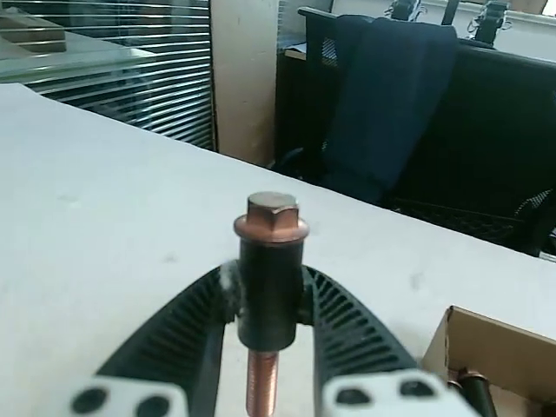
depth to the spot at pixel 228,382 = 25 cm
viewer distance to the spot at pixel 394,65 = 51 cm
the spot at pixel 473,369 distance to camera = 27 cm
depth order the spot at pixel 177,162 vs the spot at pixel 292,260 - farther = the spot at pixel 177,162
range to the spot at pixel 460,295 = 36 cm
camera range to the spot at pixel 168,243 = 34 cm
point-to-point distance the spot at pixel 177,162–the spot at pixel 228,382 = 31 cm
